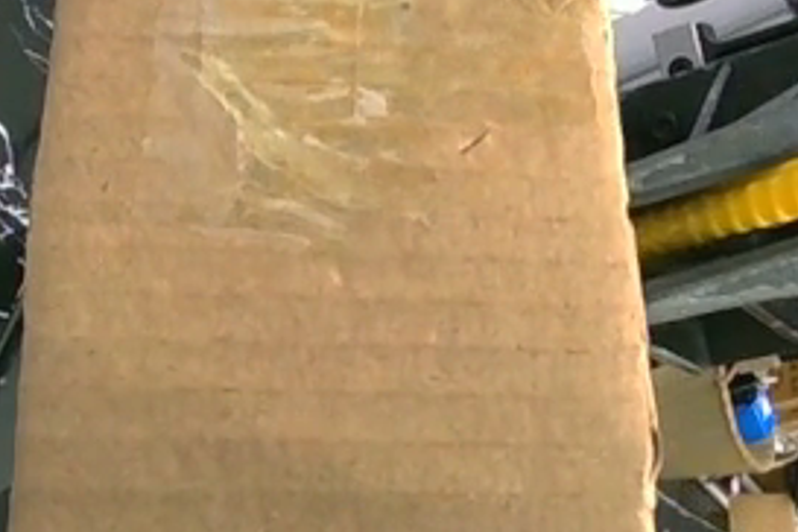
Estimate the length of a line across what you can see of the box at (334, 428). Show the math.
Actual size ≈ 5.0 cm
Edges: (19, 428), (650, 428)
Size in pixels = 650 - 19 = 631 px
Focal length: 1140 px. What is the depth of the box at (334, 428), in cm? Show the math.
Distance from the camera = focal length * actual size / size in pixels = 1140 * 5.0 / 631 = 9.0 cm
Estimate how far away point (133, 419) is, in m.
0.088
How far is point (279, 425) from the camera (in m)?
0.089
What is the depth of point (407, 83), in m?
0.099
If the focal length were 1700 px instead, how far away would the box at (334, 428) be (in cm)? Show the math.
Distance from the camera = focal length * actual size / size in pixels = 1700 * 5.0 / 631 = 13.5 cm
